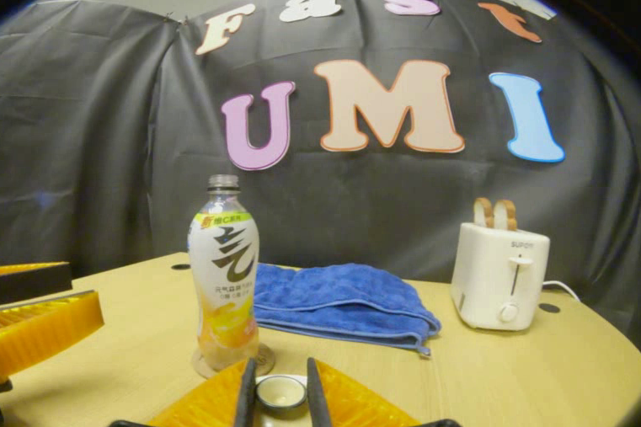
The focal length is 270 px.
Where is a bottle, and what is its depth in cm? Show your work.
Pixel: (222, 280)
Edges: (192, 274), (255, 274)
Size in the image = 255 - 192 = 63 px
True size ≈ 5.3 cm
Depth = focal length × true size / size in the image = 270 × 5.3 / 63 = 22.7 cm
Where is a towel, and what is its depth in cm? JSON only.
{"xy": [341, 301], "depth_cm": 35.9}
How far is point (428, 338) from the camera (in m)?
0.322
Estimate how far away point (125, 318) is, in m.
0.357
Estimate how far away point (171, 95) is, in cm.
91.1
